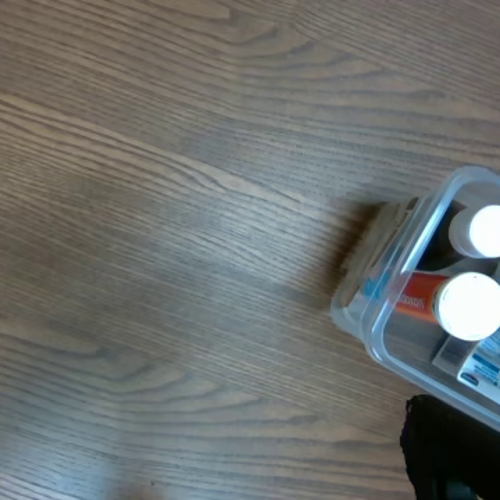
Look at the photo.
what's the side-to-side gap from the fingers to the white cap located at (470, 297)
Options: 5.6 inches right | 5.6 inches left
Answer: 5.6 inches right
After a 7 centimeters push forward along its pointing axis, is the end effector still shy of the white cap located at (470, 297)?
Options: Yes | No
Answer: Yes
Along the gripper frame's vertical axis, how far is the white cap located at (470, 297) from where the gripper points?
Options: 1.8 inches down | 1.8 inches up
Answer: 1.8 inches down
